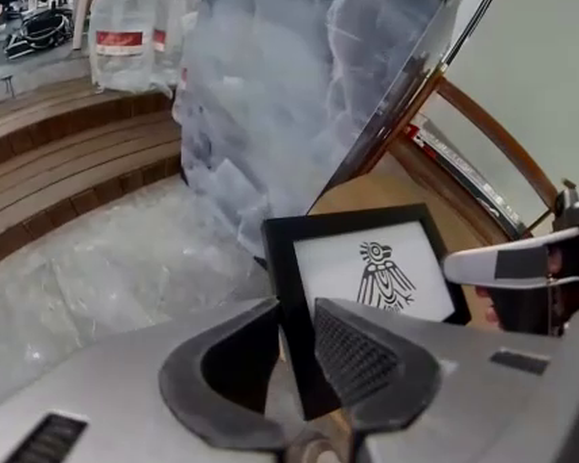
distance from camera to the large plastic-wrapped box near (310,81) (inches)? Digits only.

11.1

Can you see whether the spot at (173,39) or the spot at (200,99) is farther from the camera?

spot at (173,39)

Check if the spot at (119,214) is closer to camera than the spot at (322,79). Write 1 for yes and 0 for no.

0

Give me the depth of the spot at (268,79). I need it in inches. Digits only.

12.6

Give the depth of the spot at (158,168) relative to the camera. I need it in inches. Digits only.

26.6

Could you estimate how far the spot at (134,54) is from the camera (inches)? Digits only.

21.0

